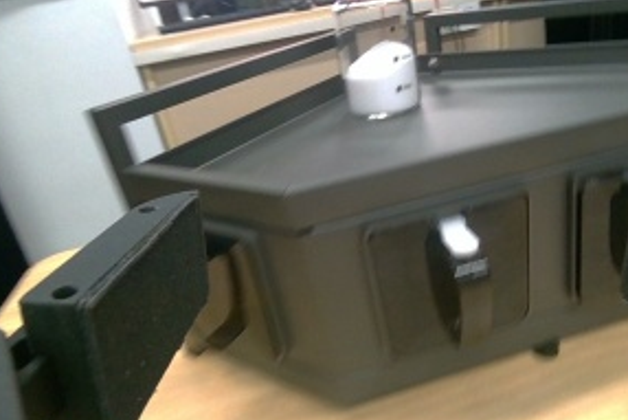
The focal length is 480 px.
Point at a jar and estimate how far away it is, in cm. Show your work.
Pixel: (374, 14)
Edges: (336, 45), (413, 35)
Span in the image = √((413 - 336)² + (45 - 35)²) = 78 px
Real span ≈ 4.9 cm
Distance = focal length × real span / span in the image = 480 × 4.9 / 78 = 30.2 cm
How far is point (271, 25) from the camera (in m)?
1.418
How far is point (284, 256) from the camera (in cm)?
19.3
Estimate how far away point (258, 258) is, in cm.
20.0
